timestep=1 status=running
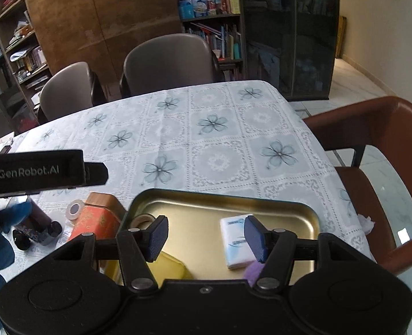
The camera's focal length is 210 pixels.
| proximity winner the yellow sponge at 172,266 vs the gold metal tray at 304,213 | The yellow sponge |
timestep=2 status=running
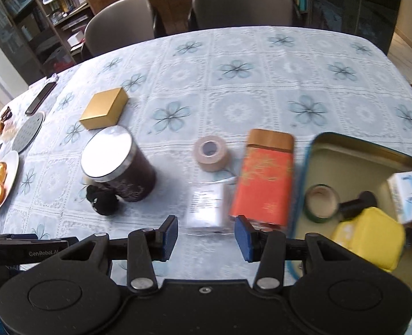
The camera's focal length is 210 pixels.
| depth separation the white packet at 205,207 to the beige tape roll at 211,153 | 4.6 centimetres |
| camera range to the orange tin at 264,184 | 22.1 centimetres |
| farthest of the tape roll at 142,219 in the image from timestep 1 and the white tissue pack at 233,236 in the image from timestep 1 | The tape roll |
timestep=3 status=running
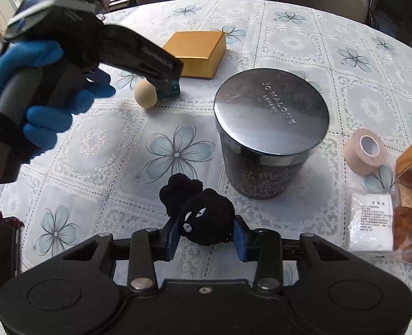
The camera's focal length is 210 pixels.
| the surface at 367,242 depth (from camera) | 14.3 centimetres |
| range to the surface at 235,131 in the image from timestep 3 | 12.8 centimetres |
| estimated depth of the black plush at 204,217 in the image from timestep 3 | 12.5 centimetres |
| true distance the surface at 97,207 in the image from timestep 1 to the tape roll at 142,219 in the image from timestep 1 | 8.2 centimetres |
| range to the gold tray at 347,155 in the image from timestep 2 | 27.6 centimetres |
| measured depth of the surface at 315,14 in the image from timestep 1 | 126.5 centimetres |
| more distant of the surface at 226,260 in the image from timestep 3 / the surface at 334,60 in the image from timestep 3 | The surface at 334,60 in the image from timestep 3 |
